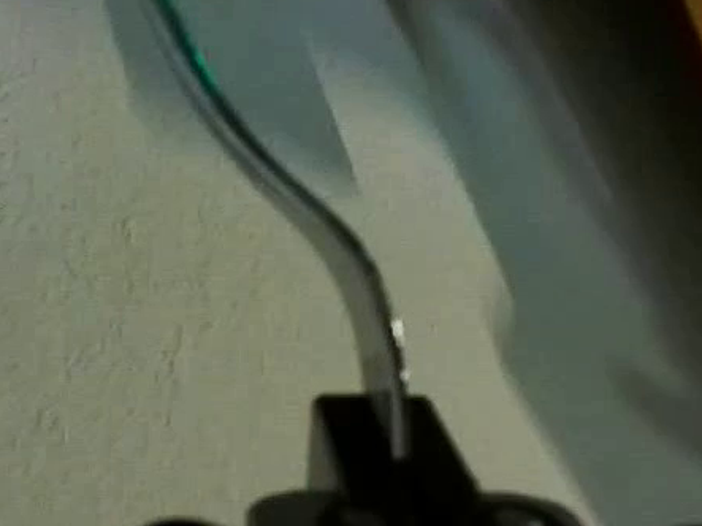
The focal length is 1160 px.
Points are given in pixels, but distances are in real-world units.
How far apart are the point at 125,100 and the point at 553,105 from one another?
0.41 m

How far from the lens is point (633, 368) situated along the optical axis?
72.4 centimetres

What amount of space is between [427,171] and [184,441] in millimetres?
281

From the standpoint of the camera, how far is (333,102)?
611 millimetres

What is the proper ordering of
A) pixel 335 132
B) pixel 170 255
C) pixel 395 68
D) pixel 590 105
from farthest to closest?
pixel 590 105
pixel 395 68
pixel 335 132
pixel 170 255

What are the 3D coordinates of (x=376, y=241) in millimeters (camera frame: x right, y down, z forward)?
(11, -10, 580)

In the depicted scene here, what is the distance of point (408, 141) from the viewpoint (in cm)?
65.3

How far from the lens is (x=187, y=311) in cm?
44.9

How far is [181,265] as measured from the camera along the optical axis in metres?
0.46

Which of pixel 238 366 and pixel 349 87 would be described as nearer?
pixel 238 366

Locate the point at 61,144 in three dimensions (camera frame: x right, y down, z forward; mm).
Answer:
(-111, -46, 438)

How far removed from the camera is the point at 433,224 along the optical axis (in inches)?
24.86

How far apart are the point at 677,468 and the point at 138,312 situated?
0.40m

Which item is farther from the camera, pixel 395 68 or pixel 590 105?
pixel 590 105

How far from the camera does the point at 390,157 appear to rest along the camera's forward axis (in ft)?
2.06

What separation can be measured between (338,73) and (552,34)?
289 mm

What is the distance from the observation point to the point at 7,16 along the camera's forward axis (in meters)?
0.45

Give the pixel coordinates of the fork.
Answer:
(217, 111)
